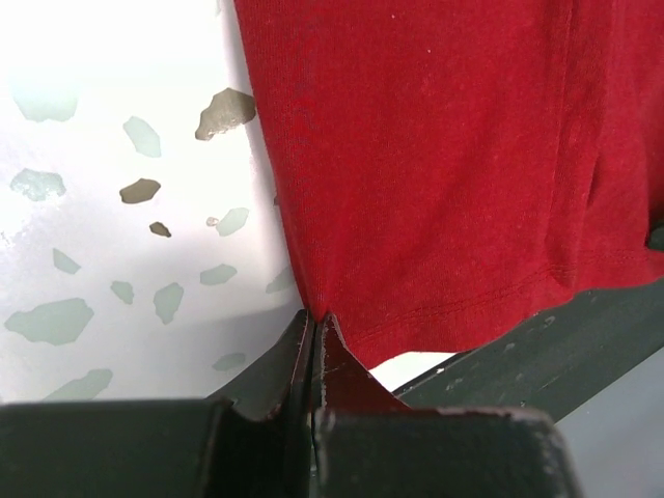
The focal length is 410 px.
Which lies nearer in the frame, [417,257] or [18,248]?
[18,248]

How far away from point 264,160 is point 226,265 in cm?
3.5

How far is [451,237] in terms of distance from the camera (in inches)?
6.34

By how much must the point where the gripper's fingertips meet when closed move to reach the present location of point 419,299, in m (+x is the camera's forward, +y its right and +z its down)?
(0.018, 0.041, -0.005)

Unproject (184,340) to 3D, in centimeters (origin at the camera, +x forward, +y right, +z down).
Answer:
(13.4, -5.1, 2.9)

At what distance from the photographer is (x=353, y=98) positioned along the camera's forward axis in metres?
0.12

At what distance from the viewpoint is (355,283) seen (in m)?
0.15

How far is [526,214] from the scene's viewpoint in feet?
0.57

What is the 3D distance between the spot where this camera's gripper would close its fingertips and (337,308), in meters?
0.009

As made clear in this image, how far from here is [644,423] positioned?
1.212 ft

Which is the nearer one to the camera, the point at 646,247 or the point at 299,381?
the point at 299,381

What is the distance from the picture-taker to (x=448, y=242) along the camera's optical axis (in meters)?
0.16

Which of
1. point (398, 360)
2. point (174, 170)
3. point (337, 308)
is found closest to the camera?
point (174, 170)

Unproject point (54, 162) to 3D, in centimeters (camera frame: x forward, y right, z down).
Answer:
(9.8, -7.0, -2.2)

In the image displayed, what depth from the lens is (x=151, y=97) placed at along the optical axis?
0.334ft

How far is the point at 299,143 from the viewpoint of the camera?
121 mm

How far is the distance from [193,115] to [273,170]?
0.087 ft

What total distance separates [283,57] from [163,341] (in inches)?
3.72

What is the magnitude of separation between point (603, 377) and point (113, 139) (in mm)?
327

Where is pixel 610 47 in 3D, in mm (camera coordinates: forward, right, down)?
(155, 105, -80)

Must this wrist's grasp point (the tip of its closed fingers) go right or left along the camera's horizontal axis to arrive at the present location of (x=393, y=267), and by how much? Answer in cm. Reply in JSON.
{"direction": "right", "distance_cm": 2.9}

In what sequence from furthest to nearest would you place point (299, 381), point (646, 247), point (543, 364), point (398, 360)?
point (543, 364)
point (646, 247)
point (398, 360)
point (299, 381)

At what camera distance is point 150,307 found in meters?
0.12

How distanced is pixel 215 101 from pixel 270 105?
0.01 m

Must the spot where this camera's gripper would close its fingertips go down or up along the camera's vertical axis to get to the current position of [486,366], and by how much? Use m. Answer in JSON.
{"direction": "down", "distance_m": 0.037}

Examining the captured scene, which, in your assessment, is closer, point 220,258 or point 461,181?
point 220,258

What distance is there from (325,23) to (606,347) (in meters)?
0.27
